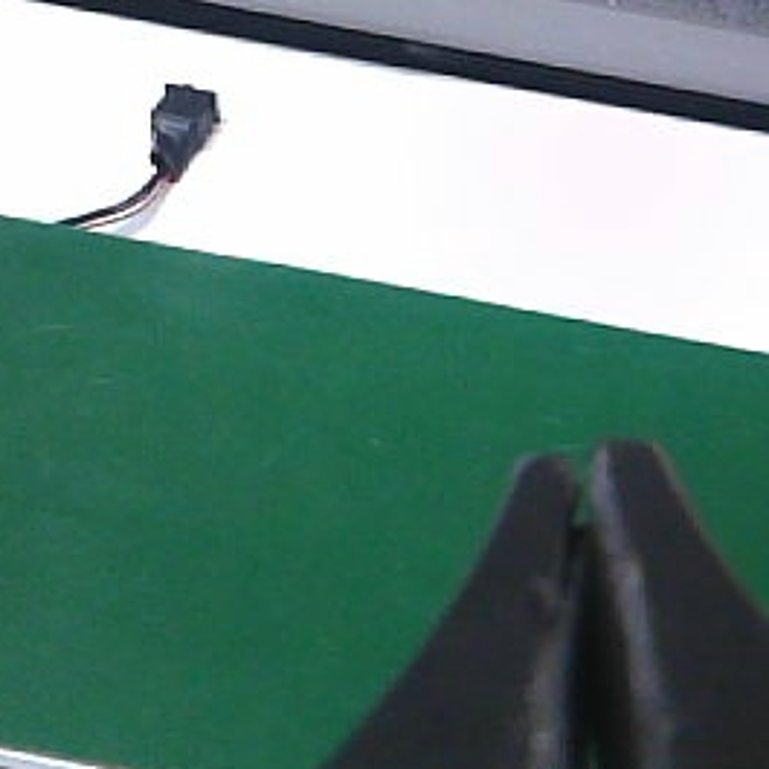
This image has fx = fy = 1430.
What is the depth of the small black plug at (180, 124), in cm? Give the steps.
Actual size ≈ 3.6 cm
Endpoints: (154, 166), (202, 90)
Size in the image = sqrt((202 - 154)^2 + (166 - 90)^2) = 90 px
Depth = focal length * actual size / size in the image = 1430 * 3.6 / 90 = 57.2 cm
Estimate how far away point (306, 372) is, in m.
0.390
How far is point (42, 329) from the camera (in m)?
0.391
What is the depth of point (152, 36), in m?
0.592
